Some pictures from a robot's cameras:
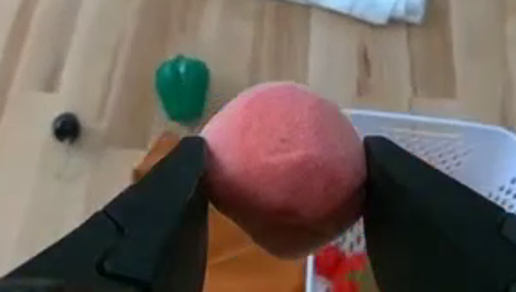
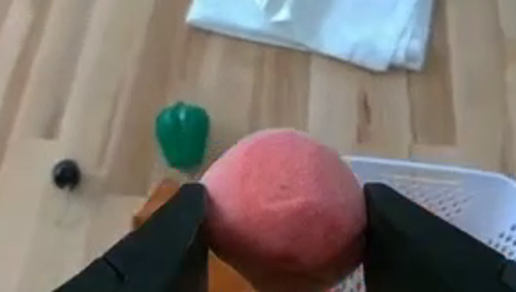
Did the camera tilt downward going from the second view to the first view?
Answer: yes
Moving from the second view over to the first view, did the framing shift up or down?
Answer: down
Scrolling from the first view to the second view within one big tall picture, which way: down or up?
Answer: up
